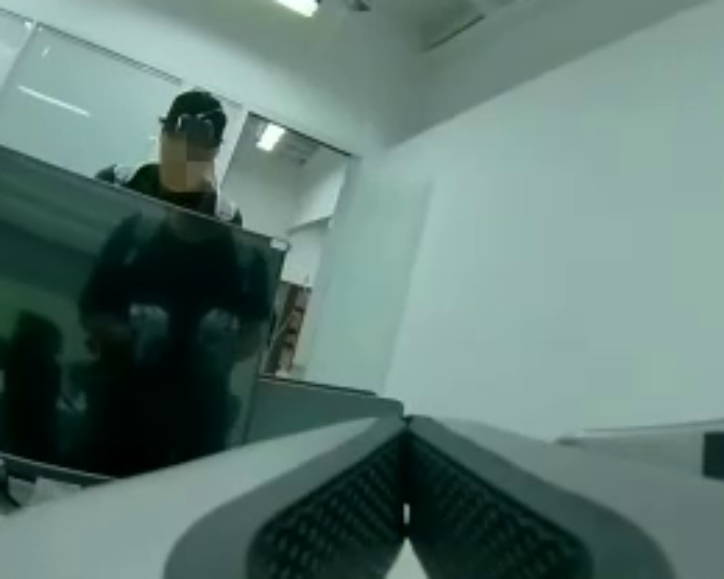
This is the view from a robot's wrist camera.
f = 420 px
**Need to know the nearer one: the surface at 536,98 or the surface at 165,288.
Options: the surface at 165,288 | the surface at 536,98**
the surface at 165,288

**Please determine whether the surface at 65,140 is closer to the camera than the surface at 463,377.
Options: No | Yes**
No

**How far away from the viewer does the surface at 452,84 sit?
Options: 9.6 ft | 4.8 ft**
9.6 ft

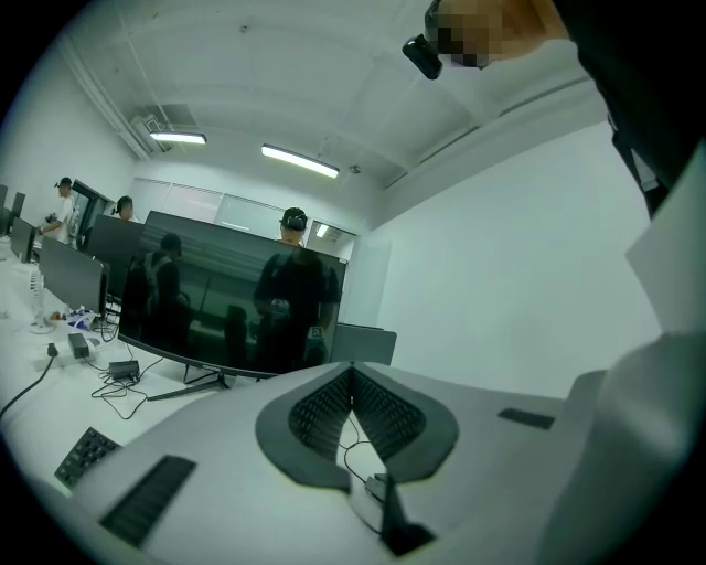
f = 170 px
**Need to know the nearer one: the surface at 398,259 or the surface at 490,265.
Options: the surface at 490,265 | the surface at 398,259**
the surface at 490,265

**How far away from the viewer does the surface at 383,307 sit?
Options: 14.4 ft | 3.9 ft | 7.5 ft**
7.5 ft

